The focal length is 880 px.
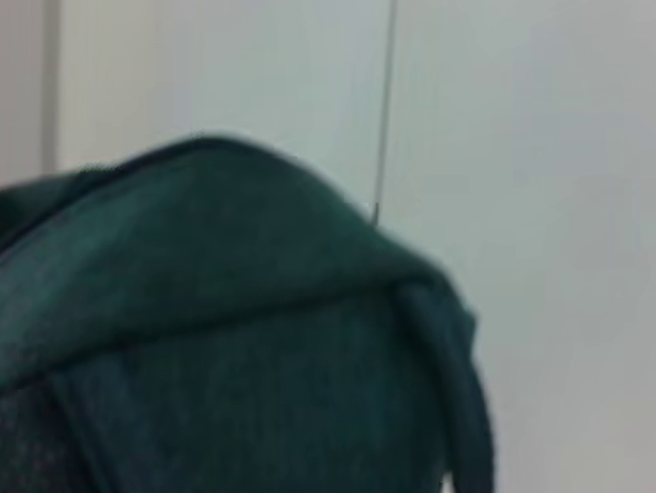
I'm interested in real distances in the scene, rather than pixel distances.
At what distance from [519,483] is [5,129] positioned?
1014 mm

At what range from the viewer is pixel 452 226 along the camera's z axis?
49.3 cm

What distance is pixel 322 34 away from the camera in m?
0.580

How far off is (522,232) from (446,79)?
98 mm

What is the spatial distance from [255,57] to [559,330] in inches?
13.04

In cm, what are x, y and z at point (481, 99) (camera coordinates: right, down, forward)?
(8.1, -7.8, 46.3)

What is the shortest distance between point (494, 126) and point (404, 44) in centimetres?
8.9

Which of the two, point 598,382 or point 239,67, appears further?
point 239,67

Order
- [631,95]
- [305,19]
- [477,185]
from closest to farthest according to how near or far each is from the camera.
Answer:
[631,95] < [477,185] < [305,19]

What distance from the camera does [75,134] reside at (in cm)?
104.5

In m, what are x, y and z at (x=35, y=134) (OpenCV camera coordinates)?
(-0.419, -0.161, 1.286)

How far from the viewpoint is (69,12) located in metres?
1.028

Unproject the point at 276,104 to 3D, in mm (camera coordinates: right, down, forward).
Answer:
(-37, -103, 637)

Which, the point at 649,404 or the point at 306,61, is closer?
the point at 649,404

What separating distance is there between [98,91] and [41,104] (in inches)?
12.76

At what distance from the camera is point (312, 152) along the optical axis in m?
0.602

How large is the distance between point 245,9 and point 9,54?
2.273 feet

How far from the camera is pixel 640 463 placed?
1.334ft

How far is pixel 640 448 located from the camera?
405 millimetres

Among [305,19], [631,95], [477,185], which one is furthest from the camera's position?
[305,19]

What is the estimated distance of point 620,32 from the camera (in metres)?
0.388

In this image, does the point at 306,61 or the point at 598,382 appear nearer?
the point at 598,382

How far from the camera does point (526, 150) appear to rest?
441mm
